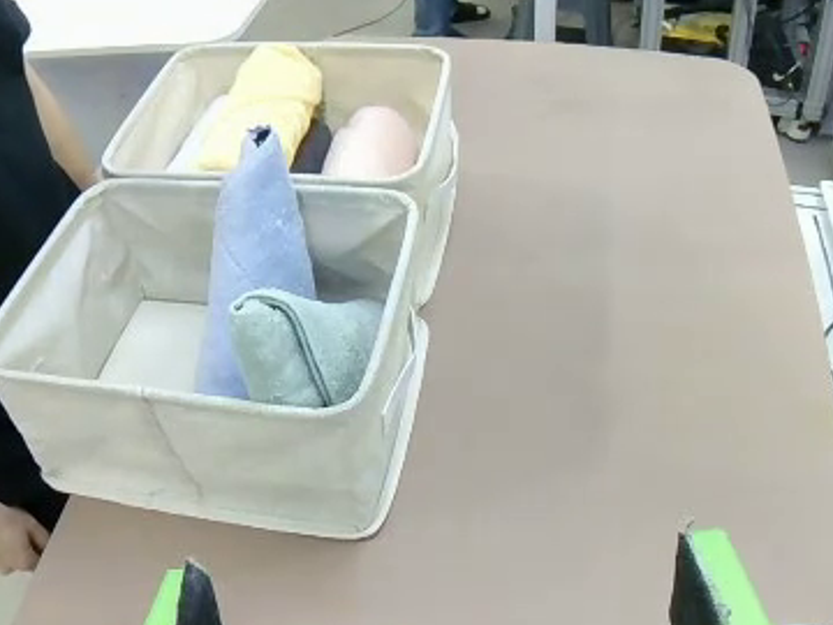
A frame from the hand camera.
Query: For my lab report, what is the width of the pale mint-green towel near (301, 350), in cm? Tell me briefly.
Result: Best guess: 6.6 centimeters.
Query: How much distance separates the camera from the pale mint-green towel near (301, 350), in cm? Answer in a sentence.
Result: It's about 48.5 centimeters away.
